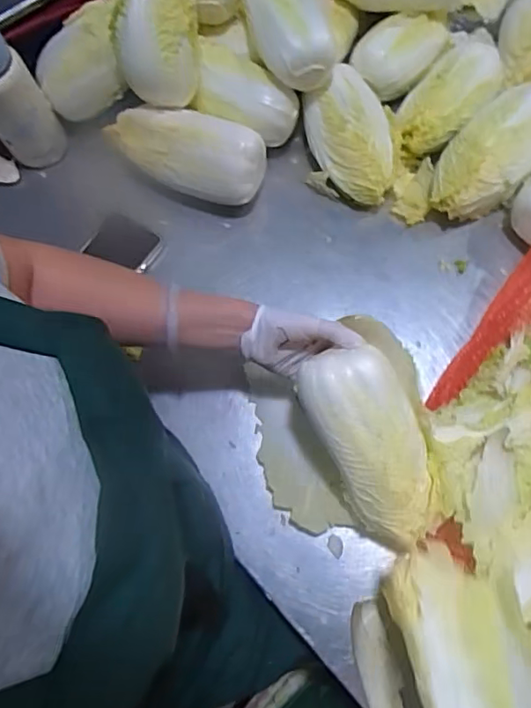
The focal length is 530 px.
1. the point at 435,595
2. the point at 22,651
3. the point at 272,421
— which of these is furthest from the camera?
the point at 272,421

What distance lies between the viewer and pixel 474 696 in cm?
42.5

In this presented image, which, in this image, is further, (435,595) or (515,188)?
(515,188)

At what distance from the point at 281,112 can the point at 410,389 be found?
1.289 feet

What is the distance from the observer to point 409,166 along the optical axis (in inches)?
27.82

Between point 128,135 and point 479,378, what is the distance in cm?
52.1

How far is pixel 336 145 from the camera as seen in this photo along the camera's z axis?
26.85 inches

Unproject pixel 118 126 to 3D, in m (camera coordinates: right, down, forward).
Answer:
(-0.181, -0.285, 0.701)

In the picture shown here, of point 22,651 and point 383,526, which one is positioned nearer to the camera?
point 22,651

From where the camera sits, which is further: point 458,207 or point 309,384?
point 458,207

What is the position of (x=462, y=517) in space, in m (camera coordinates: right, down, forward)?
(0.209, 0.172, 0.539)

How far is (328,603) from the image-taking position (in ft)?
1.814

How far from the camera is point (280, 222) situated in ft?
2.330

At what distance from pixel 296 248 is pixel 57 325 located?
0.415m

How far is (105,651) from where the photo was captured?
274 millimetres

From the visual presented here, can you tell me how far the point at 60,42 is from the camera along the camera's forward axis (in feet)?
2.272

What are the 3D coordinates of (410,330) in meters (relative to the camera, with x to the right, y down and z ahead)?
(0.181, -0.028, 0.645)

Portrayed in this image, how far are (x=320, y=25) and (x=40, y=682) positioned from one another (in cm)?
69.1

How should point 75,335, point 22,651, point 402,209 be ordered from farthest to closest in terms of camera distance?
1. point 402,209
2. point 75,335
3. point 22,651

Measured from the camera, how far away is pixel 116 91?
2.376 ft

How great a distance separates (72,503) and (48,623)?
0.188 ft

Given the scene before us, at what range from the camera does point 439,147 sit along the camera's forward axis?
0.679m

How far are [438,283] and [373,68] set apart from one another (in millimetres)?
311
